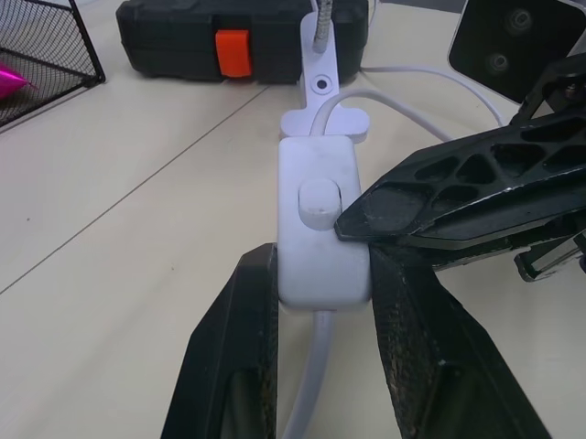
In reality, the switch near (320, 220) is 11 mm wide.
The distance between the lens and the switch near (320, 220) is 89 mm.
